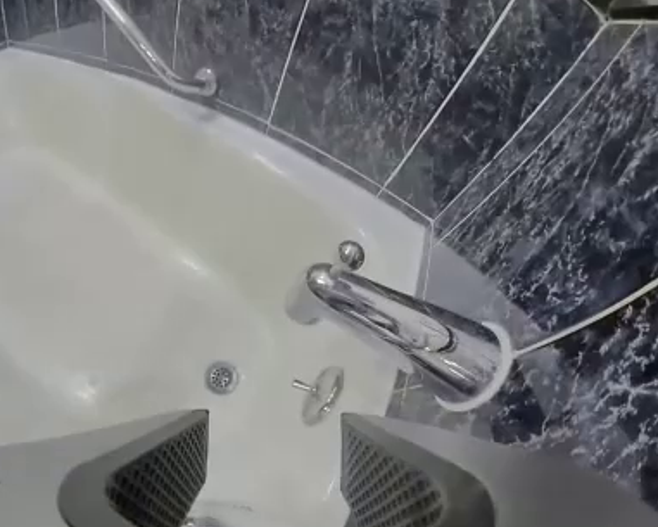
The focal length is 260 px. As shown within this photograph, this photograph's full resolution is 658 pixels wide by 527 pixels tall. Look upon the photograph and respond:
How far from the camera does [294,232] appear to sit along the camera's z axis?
0.471 meters

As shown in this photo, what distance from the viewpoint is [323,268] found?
0.196m

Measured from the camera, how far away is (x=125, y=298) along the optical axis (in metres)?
0.487

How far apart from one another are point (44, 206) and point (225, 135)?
0.606 metres

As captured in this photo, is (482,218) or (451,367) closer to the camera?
(451,367)

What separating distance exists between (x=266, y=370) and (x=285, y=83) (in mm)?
549

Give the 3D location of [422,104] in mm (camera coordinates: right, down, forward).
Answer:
(139, -227, 348)

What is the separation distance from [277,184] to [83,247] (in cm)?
53.4

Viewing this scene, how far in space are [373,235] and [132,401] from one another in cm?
58.2

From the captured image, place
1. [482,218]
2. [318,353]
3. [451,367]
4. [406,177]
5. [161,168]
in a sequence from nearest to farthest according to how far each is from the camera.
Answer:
[451,367]
[482,218]
[318,353]
[406,177]
[161,168]

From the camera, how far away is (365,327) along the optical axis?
0.618 feet

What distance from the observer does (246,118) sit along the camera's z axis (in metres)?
0.439

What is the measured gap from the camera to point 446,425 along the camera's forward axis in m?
0.177

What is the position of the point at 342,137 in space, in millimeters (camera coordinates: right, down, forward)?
(27, -209, 419)

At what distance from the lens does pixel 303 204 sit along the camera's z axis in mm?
442

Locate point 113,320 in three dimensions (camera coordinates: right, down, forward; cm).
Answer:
(-48.4, 12.6, 45.8)

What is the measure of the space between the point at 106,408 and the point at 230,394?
27.8 cm

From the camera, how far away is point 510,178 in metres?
0.293

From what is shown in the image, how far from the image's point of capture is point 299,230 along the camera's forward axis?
0.463 metres

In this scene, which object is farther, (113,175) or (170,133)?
(113,175)

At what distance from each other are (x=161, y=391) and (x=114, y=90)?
682 millimetres

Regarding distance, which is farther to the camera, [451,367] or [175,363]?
[175,363]

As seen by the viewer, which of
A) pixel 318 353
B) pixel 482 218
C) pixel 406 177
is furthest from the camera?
pixel 406 177
